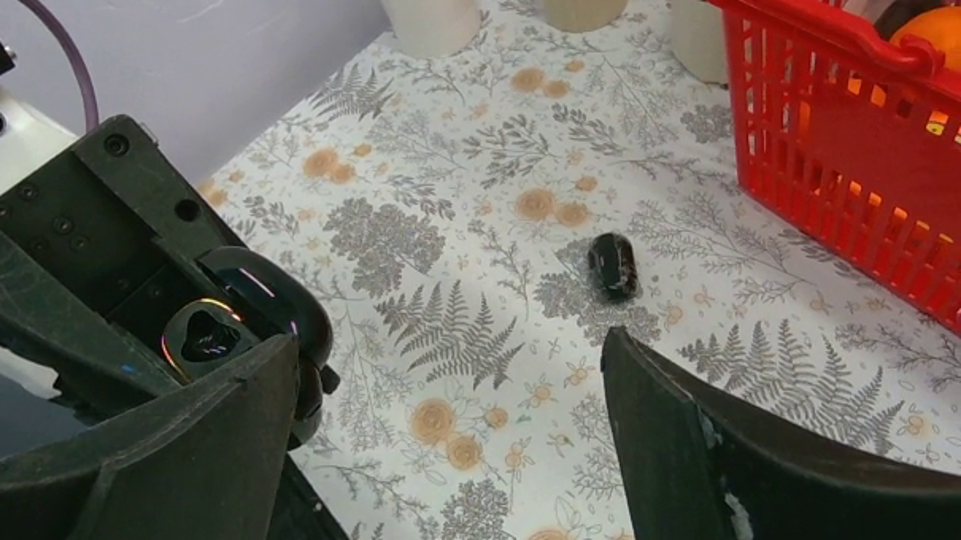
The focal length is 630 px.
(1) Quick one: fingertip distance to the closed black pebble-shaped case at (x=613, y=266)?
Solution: 41.6 cm
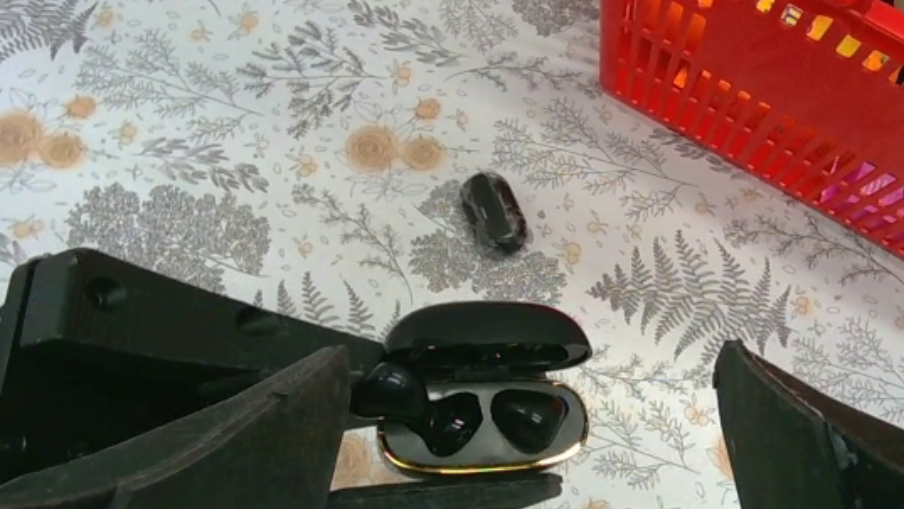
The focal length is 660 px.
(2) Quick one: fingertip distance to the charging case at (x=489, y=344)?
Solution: 1.7 cm
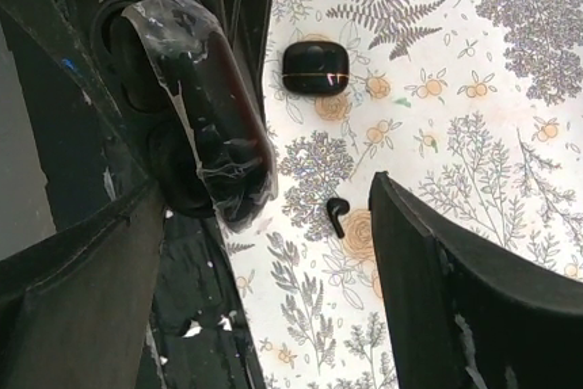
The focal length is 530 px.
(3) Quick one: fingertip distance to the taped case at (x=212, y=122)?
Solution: 3.4 cm
